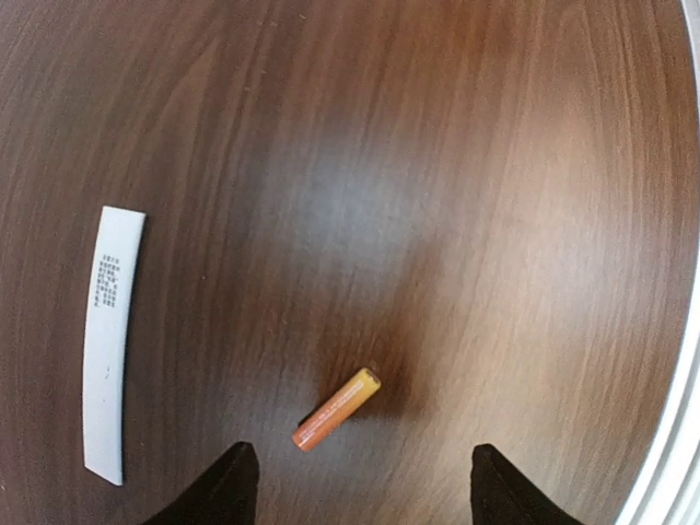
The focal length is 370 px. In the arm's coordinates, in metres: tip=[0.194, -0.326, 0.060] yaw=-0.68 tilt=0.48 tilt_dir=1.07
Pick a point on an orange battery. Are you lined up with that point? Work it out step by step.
Orange battery: at (337, 410)
Spot straight below the gripper: (374, 407)
Gap right in the picture ≈ -0.015 m
Gap up in the picture ≈ 0.001 m
Picture right, in the arm's axes = (cos(yaw), sin(yaw)) = (cos(-0.68), sin(-0.68)) = (0.778, -0.629)
Picture up, in the arm's axes = (-sin(yaw), cos(yaw)) = (0.629, 0.778)
Move = gap right × picture right + gap up × picture up = -0.015 × (0.778, -0.629) + 0.001 × (0.629, 0.778) = (-0.011, 0.010) m
Target = tip + move = (0.194, -0.326) + (-0.011, 0.010) = (0.183, -0.316) m
Length of the move = √((-0.011)² + 0.010²) = 0.015 m
Lined up (within 0.02 m)? 0.015 < 0.02, so yes
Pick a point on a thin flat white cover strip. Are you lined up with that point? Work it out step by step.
Thin flat white cover strip: at (109, 346)
Spot straight below the gripper: (374, 407)
Gap right in the picture ≈ -0.132 m
Gap up in the picture ≈ 0.018 m
Picture right, in the arm's axes = (cos(yaw), sin(yaw)) = (cos(-0.68), sin(-0.68)) = (0.778, -0.629)
Picture up, in the arm's axes = (-sin(yaw), cos(yaw)) = (0.629, 0.778)
Move = gap right × picture right + gap up × picture up = -0.132 × (0.778, -0.629) + 0.018 × (0.629, 0.778) = (-0.091, 0.097) m
Target = tip + move = (0.194, -0.326) + (-0.091, 0.097) = (0.103, -0.229) m
Length of the move = √((-0.091)² + 0.097²) = 0.133 m
Lined up (within 0.02 m)? 0.133 ≥ 0.02, so no
